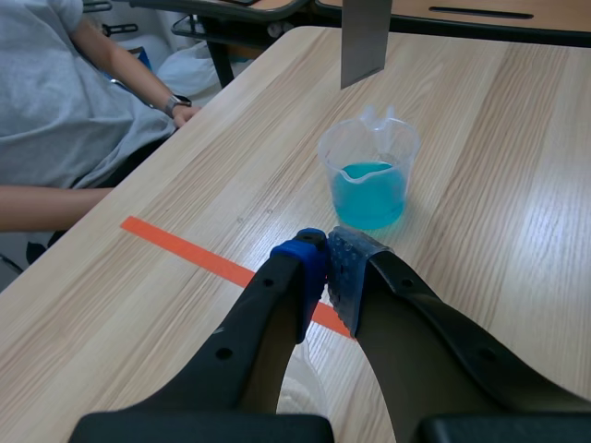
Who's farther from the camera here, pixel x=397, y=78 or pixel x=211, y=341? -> pixel x=397, y=78
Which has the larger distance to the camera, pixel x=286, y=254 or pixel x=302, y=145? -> pixel x=302, y=145
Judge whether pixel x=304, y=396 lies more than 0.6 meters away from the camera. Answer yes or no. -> no
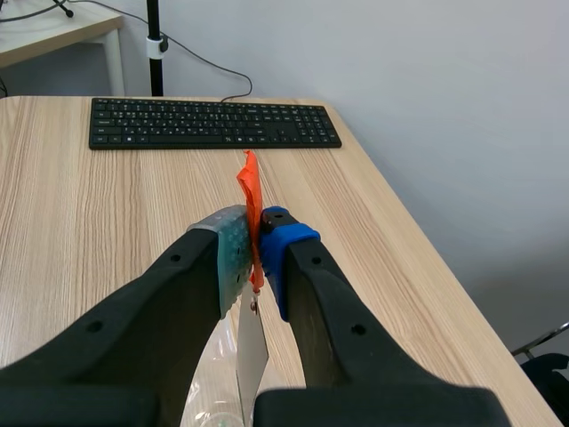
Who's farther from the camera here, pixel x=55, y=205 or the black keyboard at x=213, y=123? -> black keyboard at x=213, y=123
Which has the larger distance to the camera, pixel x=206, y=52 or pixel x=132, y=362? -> pixel x=206, y=52
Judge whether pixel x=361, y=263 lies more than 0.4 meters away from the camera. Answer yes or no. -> yes
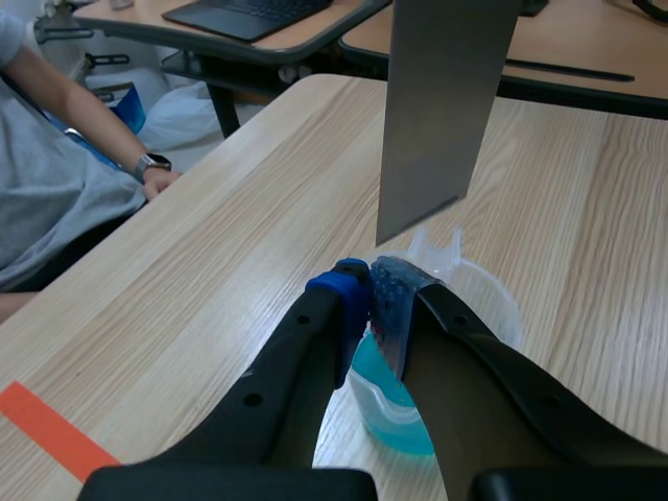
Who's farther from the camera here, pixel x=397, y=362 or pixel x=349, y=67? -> pixel x=349, y=67
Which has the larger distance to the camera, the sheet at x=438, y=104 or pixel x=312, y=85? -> pixel x=312, y=85
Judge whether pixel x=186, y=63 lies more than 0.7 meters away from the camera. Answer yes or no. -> yes
